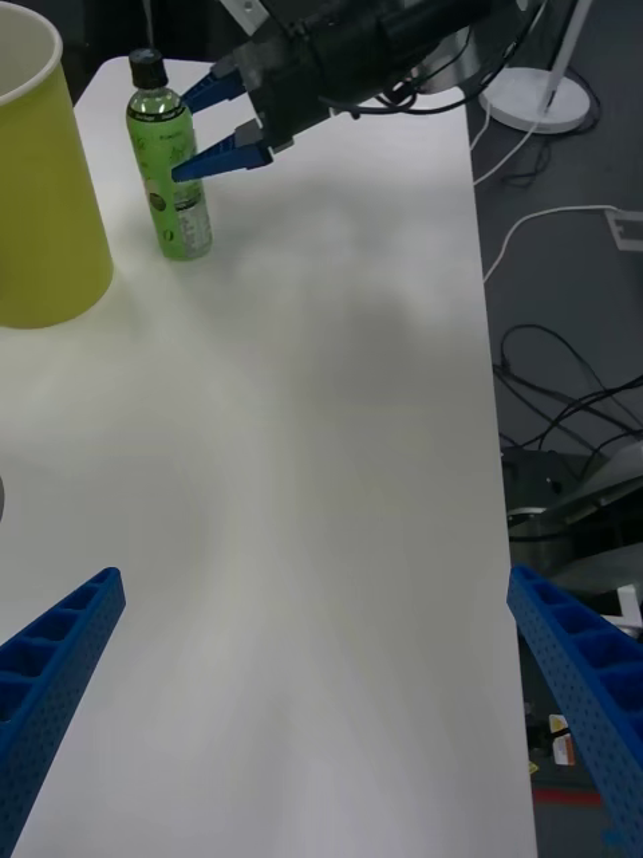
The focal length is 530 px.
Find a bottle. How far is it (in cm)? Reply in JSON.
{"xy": [169, 173], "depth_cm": 51.2}
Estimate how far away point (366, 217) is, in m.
0.632
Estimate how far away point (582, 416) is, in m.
1.472
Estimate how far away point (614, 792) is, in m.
0.100
